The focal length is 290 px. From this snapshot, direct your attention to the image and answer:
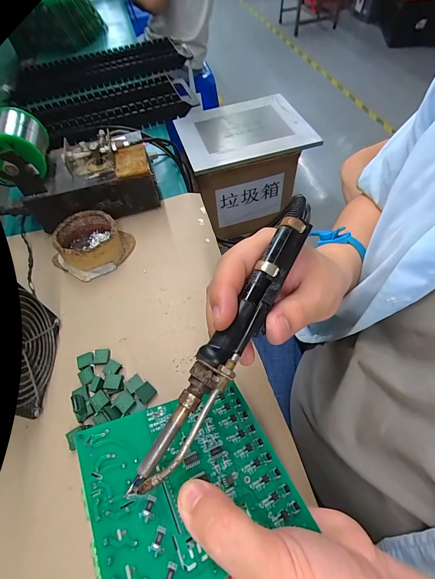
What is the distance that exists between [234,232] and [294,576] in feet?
4.25

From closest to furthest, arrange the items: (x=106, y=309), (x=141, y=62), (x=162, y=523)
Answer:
1. (x=162, y=523)
2. (x=106, y=309)
3. (x=141, y=62)

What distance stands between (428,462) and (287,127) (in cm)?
126.7

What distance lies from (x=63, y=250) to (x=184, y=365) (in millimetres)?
217

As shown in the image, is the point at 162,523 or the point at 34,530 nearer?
the point at 162,523

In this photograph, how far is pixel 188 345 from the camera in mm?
336

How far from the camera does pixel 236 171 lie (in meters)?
1.12

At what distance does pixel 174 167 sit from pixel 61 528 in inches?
20.45

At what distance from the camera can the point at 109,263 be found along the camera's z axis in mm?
401

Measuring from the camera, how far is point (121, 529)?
147 mm

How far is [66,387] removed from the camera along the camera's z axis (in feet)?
1.04

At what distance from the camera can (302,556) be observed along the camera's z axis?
0.456 ft

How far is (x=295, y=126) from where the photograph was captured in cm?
119.2

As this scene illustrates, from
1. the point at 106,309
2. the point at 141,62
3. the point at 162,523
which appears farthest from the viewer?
the point at 141,62

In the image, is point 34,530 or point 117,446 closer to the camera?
point 117,446

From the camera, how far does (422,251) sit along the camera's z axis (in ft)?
0.68

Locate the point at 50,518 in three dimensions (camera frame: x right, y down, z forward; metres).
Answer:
(-0.150, 0.206, 0.261)

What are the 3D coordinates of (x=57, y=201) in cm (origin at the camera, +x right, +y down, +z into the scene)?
(-22.5, -12.4, 41.0)

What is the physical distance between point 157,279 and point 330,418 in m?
0.26

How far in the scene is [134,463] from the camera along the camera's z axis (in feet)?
0.56

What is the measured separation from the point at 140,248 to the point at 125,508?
0.33 m

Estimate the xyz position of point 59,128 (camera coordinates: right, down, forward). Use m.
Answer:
(-0.314, -0.321, 0.579)

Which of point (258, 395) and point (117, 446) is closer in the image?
point (117, 446)
